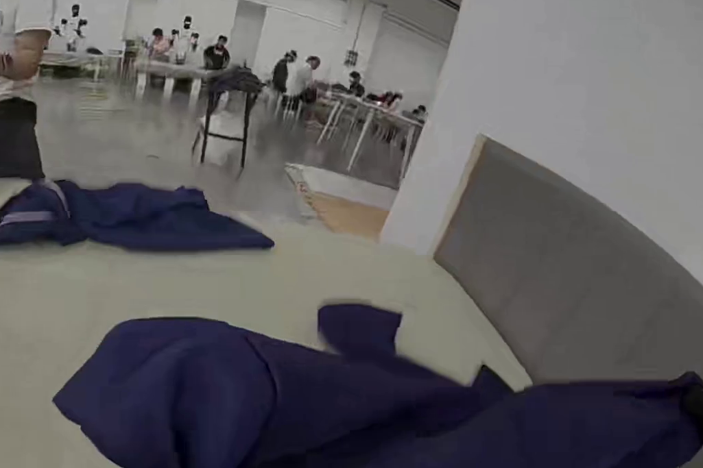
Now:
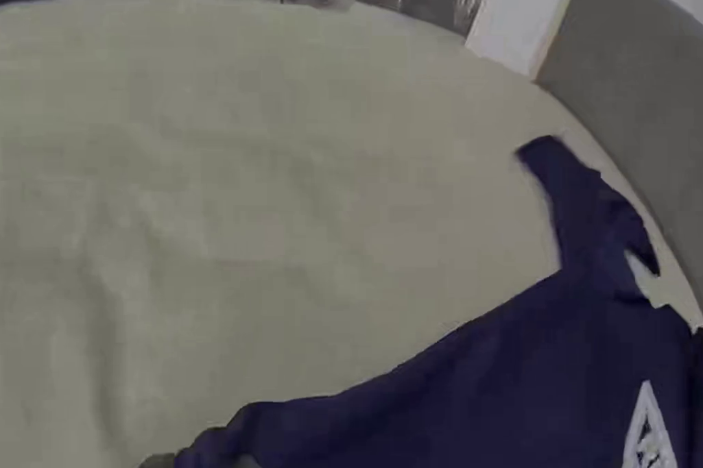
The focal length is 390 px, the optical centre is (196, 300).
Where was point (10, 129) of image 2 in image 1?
[9, 317]
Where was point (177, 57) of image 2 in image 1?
[126, 271]
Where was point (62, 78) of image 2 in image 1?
[45, 278]
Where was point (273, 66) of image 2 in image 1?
[192, 283]
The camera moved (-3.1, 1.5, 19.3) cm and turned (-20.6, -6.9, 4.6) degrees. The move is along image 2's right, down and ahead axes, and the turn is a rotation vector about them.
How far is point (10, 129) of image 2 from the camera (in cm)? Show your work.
Match in image 1: (9, 317)
Lens distortion: too large to triangulate
Depth ≈ 30.1 cm
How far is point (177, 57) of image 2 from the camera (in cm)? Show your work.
Match in image 1: (126, 271)
Lens distortion: too large to triangulate
Depth ≈ 38.9 cm
